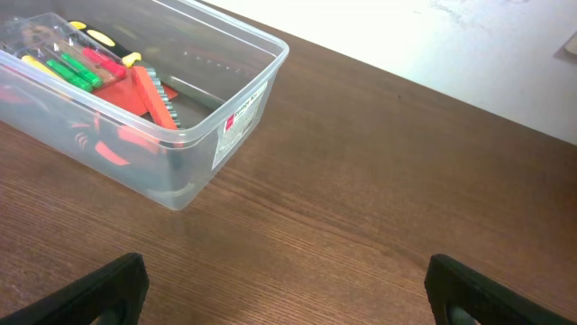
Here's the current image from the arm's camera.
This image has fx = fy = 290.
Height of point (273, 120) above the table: 0mm
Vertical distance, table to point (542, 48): 130mm
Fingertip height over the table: 136mm
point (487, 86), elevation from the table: 41mm
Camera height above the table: 225mm
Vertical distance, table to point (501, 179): 0mm
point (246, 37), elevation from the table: 91mm
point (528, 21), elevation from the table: 158mm
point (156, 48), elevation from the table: 26mm
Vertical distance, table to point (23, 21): 28mm
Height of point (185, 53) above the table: 39mm
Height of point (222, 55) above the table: 59mm
